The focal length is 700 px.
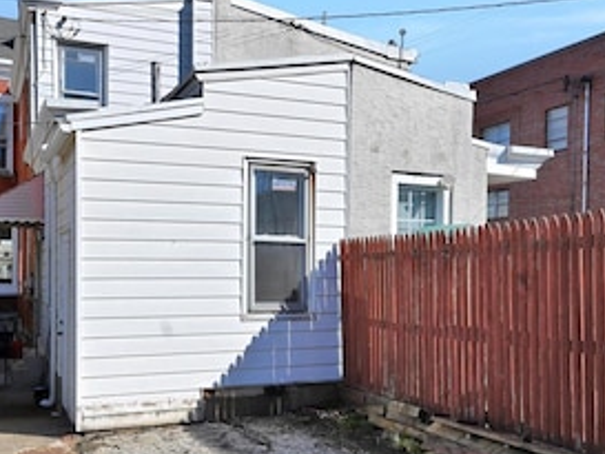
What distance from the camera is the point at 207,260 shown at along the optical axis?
7338mm

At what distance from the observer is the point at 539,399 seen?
5.44m

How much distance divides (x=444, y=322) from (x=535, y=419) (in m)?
1.31

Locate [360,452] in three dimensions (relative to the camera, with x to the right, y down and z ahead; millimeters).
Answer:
(511, 2058, 6264)

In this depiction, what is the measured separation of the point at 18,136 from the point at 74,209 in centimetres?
1163

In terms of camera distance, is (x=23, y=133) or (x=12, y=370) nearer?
(x=12, y=370)

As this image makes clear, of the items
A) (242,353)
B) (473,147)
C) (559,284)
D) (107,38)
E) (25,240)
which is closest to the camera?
(559,284)

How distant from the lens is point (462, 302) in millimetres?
6320

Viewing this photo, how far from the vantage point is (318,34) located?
14.9m

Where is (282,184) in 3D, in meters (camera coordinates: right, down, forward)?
(-0.24, -0.45, 7.84)

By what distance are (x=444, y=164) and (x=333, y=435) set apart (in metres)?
3.69

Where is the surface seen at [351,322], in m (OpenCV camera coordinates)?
(0.53, 1.09, 7.90)

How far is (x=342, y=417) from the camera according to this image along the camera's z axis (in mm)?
7454

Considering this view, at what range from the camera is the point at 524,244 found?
18.7 feet

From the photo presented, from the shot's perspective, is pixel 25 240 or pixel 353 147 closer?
pixel 353 147

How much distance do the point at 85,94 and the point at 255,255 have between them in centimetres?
770

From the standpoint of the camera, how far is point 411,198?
8.69 meters

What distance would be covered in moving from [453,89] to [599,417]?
504 cm

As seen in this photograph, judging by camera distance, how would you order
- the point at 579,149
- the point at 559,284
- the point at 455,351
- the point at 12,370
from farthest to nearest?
the point at 579,149 > the point at 12,370 > the point at 455,351 > the point at 559,284

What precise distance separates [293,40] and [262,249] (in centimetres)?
806

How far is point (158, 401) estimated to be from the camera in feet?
23.2

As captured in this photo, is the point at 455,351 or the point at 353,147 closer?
the point at 455,351

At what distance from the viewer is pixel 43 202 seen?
10.6m
